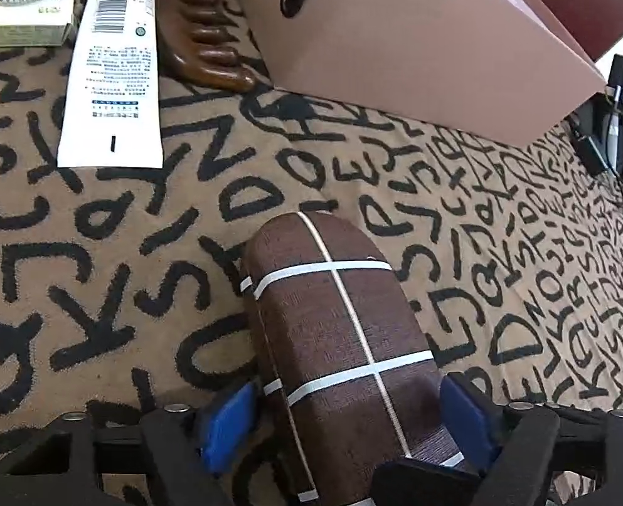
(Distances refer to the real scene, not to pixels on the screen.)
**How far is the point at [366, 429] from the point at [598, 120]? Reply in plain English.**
664 mm or so.

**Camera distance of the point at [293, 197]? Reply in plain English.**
The point at [293, 197] sits about 229 mm away.

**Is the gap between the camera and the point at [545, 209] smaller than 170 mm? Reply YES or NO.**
NO.

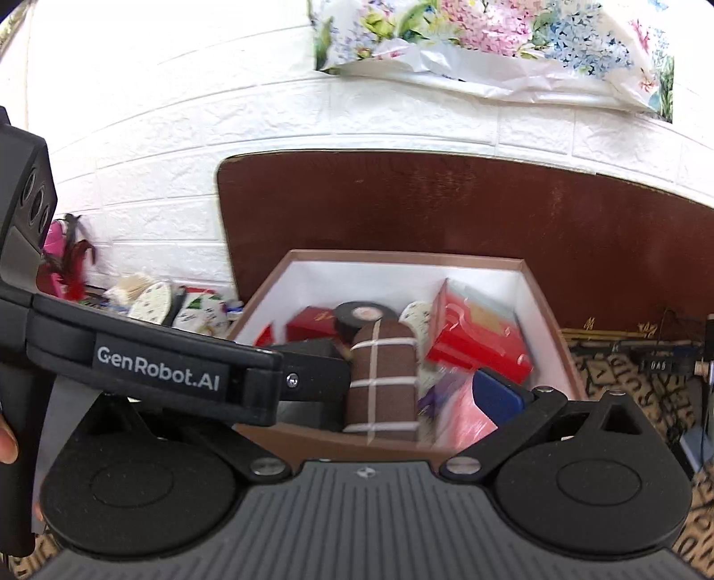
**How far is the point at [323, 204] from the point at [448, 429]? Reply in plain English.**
304 mm or so.

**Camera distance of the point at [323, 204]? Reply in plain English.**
The point at [323, 204] sits about 414 mm away.

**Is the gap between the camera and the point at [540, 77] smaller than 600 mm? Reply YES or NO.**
YES.

